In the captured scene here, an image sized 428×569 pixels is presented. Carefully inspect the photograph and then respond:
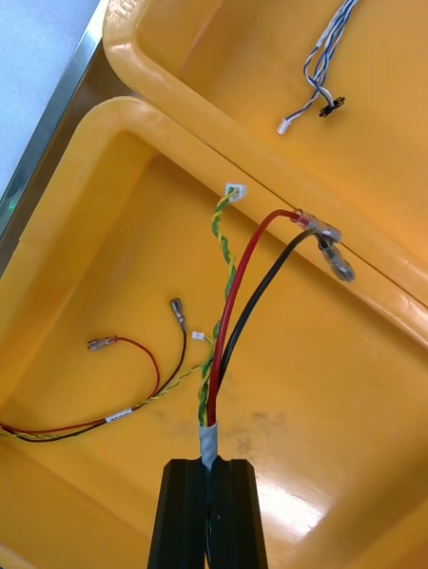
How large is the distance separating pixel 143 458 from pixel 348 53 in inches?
12.15

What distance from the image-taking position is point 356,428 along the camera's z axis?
26.6 centimetres

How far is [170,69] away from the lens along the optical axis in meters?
0.211

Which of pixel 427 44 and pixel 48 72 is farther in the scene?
pixel 48 72

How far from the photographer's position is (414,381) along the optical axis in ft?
0.830

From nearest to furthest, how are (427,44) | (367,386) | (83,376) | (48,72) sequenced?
(427,44) < (48,72) < (367,386) < (83,376)

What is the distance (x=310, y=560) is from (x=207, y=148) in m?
0.325

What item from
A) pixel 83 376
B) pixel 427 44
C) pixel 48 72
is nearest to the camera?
pixel 427 44

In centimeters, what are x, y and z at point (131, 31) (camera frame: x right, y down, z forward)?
(-3.6, -10.9, 16.1)

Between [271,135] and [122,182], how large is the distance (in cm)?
9.4

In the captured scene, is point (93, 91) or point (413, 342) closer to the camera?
point (93, 91)

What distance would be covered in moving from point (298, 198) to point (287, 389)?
0.485ft

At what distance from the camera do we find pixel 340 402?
0.263 metres

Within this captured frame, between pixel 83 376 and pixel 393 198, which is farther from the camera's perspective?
pixel 83 376

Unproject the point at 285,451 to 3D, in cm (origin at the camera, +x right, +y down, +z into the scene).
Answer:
(5.3, 12.5, 27.7)

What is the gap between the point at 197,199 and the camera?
24.1cm

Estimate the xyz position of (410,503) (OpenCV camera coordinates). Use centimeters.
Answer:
(14.7, 16.4, 27.6)

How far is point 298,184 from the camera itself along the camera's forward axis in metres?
0.171

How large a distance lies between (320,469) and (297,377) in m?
0.078

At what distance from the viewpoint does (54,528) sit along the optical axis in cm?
27.7

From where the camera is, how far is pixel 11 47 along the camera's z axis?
228 millimetres

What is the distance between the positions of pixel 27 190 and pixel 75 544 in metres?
0.259

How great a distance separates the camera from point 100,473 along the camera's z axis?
302 mm
